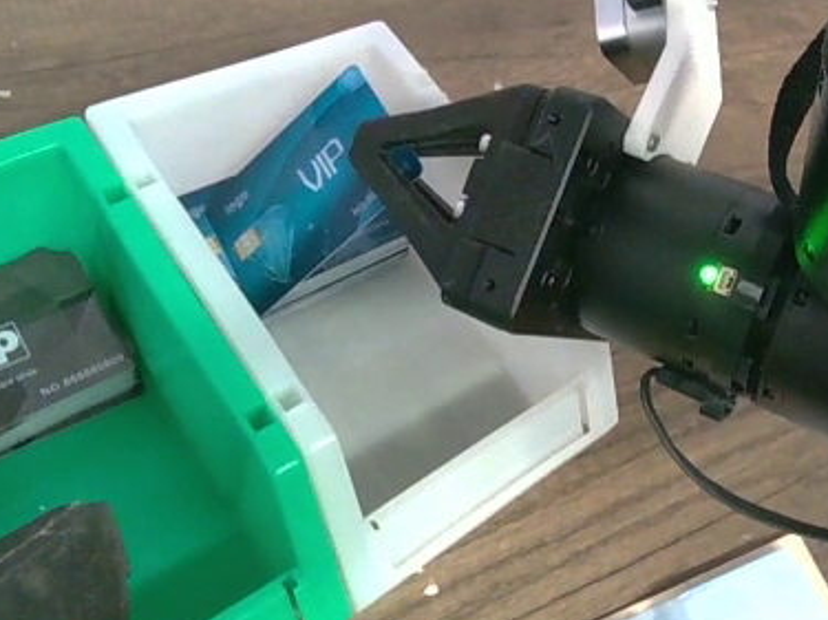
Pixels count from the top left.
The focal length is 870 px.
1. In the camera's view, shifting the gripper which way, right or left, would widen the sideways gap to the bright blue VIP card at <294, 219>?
Right
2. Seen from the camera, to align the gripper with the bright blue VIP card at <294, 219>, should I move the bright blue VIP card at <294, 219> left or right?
Right
